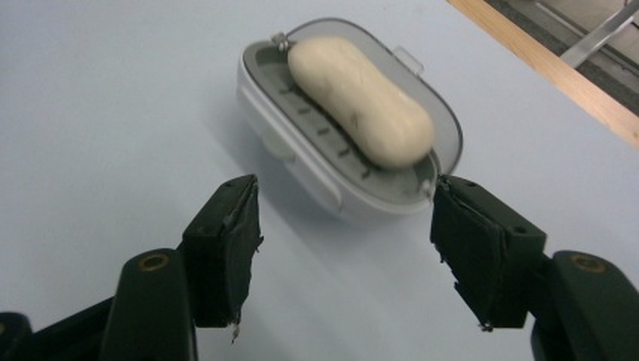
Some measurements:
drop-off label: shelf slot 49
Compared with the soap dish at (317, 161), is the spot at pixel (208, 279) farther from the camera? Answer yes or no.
No
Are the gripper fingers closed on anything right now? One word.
No
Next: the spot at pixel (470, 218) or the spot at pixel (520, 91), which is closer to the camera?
spot at pixel (470, 218)
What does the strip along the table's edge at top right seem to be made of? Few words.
Wood, by the look of it
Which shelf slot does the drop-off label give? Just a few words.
Shelf slot 49
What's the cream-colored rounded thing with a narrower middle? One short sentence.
It looks like a bar of soap.
